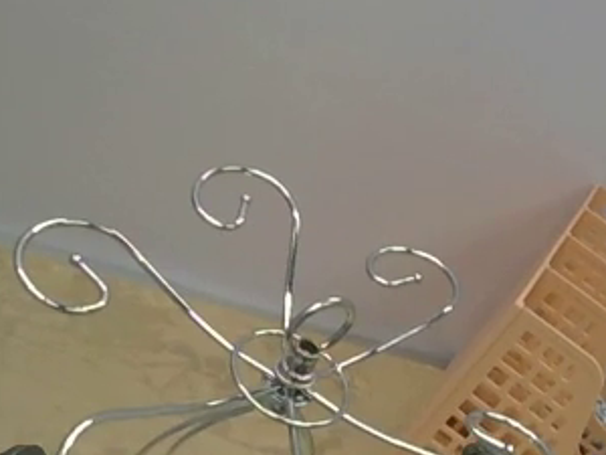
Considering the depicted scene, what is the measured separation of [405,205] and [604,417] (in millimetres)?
335

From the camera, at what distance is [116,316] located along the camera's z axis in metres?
0.776

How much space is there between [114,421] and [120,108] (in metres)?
0.288

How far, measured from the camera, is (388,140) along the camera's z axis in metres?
0.787

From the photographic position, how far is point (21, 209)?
2.640 feet

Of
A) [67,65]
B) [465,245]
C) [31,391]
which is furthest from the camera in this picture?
[465,245]

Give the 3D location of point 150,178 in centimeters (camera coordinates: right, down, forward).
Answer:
(-15.3, -4.7, 79.6)

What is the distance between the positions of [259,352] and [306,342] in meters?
0.499

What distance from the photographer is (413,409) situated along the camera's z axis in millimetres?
855

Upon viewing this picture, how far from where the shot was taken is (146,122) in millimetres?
759

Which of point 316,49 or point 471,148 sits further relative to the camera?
point 471,148

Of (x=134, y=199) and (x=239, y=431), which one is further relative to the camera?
(x=134, y=199)

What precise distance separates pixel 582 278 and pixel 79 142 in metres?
0.486

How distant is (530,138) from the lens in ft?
2.616

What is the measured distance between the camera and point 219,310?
0.857 metres

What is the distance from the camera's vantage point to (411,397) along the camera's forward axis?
873mm

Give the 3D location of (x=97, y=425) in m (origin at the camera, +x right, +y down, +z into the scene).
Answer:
(-0.178, 0.172, 0.664)

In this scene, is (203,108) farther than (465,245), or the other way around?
(465,245)

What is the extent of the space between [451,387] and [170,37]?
0.385m

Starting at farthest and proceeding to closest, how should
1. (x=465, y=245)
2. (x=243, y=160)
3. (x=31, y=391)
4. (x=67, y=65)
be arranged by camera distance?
(x=465, y=245)
(x=243, y=160)
(x=67, y=65)
(x=31, y=391)

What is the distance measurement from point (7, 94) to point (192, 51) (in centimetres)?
17.5

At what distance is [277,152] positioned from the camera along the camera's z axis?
788 mm

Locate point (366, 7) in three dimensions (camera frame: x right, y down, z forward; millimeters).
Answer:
(55, -188, 709)
